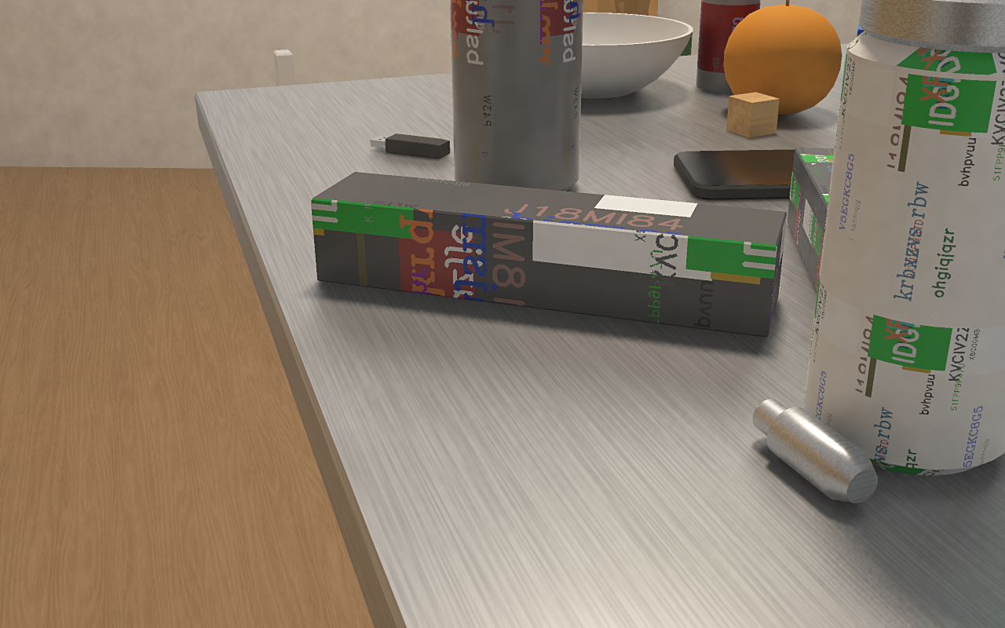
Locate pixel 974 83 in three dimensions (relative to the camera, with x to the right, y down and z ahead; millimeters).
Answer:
(126, -62, 289)

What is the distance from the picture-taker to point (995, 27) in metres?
0.285

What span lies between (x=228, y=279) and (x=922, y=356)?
2.332 metres

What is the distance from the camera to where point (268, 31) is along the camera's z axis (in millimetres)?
3192

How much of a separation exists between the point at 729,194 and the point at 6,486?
1489 millimetres

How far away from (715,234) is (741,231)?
1.1cm

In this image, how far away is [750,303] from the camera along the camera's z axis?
1.428 ft

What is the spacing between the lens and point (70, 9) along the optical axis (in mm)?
3200

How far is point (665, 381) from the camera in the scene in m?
0.404

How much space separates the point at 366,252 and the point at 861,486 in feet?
0.807

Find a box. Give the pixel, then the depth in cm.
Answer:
(553, 250), 45.4 cm

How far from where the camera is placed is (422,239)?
47.2 centimetres

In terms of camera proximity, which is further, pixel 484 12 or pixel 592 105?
pixel 592 105

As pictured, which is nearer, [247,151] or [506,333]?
[506,333]

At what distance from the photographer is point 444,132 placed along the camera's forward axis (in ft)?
2.453

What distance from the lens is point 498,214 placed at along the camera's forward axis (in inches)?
18.07

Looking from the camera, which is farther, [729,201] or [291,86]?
[291,86]

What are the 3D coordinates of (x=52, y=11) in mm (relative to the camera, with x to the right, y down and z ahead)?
(-1333, -898, 3205)
